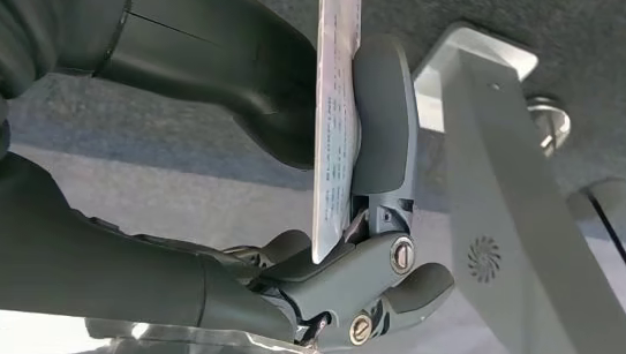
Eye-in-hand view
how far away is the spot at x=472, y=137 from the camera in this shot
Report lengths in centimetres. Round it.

105

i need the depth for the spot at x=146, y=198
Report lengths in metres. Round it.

1.51

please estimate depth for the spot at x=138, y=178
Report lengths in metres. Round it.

1.43

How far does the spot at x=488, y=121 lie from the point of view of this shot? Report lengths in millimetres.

1076

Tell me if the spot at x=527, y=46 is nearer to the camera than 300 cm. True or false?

true

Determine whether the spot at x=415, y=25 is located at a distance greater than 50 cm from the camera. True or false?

true

